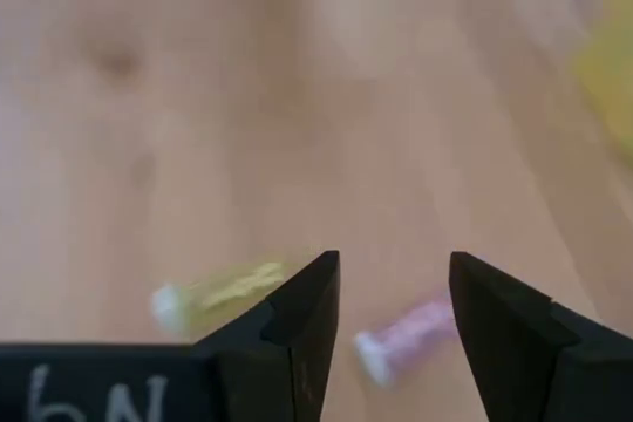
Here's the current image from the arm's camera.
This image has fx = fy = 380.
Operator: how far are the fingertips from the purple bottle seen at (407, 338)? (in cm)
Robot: 8.9 cm
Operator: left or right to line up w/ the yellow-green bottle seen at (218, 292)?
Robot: left
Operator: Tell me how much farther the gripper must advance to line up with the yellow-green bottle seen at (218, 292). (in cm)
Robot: 8.4 cm
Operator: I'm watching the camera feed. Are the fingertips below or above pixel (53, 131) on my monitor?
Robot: below
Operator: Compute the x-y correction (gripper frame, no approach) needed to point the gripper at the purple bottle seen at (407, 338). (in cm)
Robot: right 1.3 cm, then down 6.7 cm
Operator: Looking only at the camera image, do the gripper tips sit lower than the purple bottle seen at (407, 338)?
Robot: no
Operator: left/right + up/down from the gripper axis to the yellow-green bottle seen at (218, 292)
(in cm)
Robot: left 8.8 cm, then down 5.9 cm
